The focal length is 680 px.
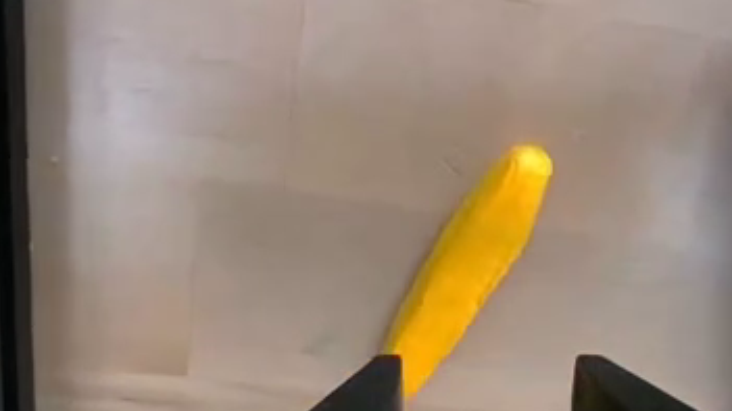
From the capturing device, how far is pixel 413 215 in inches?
5.66

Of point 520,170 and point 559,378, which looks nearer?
point 520,170

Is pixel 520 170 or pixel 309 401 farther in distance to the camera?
pixel 309 401

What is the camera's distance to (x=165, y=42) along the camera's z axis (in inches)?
5.42

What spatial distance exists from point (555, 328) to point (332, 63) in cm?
7.5

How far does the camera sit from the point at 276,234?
0.480 ft

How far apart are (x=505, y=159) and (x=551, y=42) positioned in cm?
2.5

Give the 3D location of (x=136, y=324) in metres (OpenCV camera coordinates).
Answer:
(-0.050, 0.026, 0.153)

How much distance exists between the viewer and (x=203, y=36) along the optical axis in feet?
0.449

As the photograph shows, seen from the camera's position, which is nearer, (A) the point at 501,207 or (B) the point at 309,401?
(A) the point at 501,207

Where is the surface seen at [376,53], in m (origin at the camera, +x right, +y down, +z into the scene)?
(0.002, -0.029, 0.136)

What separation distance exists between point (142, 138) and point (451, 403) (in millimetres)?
88

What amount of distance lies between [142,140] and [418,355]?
0.236 feet

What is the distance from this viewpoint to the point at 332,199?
0.144 m

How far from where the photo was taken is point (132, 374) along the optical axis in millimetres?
156

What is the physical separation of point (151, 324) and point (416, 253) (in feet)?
0.198

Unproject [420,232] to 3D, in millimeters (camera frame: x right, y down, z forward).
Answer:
(12, 6, 145)

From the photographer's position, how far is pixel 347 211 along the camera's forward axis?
0.144m

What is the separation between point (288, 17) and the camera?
0.135 metres

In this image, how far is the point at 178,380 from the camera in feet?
0.511

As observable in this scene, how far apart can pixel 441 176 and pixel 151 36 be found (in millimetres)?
62
